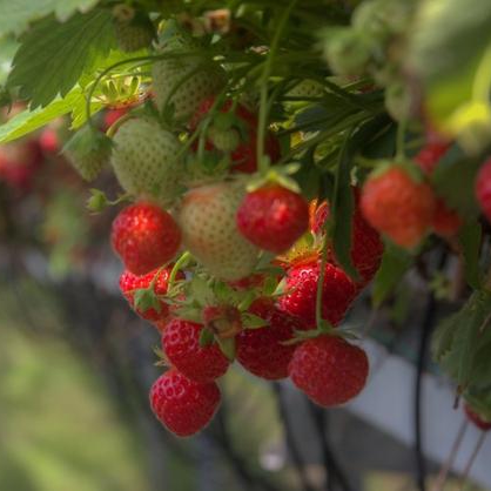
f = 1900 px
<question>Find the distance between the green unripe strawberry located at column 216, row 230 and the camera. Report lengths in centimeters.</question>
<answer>77.7</answer>
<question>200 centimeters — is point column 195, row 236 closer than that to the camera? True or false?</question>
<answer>True</answer>
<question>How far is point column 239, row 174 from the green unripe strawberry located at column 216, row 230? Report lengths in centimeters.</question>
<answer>3.7</answer>
